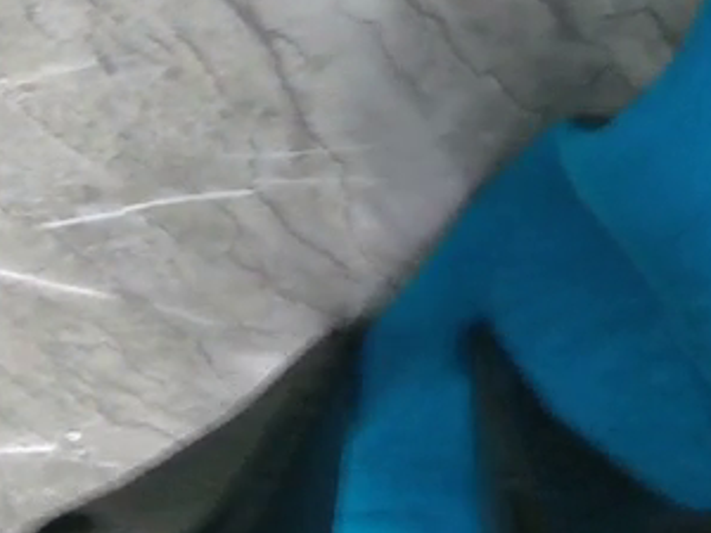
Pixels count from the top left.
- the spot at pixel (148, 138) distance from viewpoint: 0.13 meters.
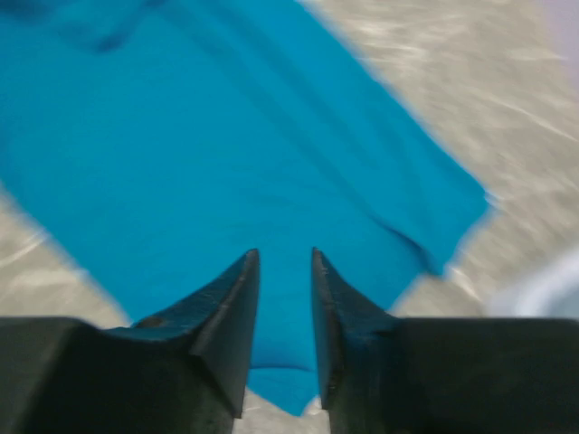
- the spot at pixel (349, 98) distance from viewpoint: 0.36 meters.
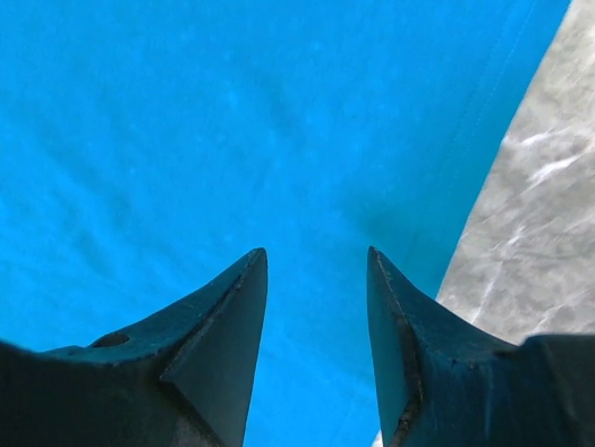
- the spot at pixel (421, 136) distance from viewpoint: 0.18 meters.
